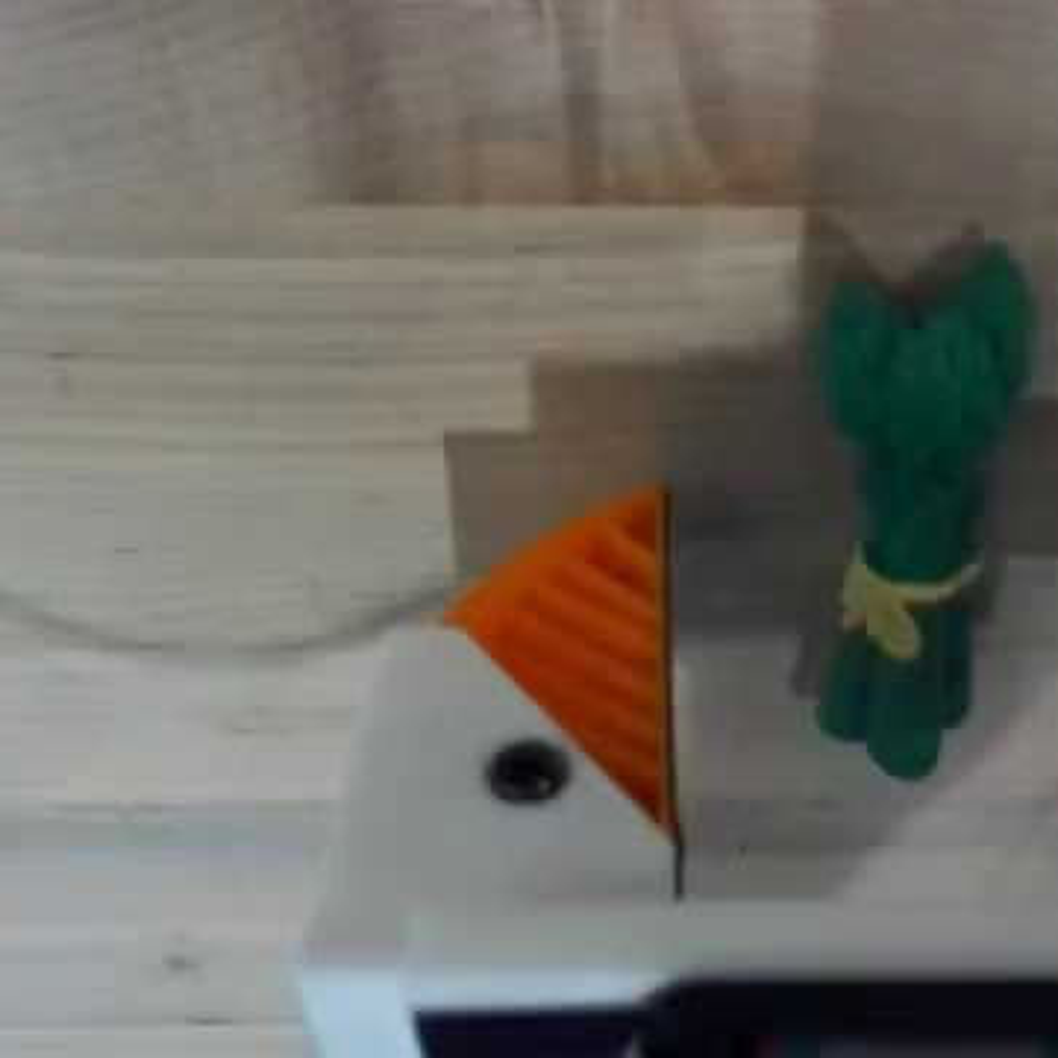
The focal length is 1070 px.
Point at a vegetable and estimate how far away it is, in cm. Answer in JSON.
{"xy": [915, 498], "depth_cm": 18.3}
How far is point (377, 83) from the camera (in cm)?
16.6
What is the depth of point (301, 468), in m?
0.196
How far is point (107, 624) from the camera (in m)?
0.211
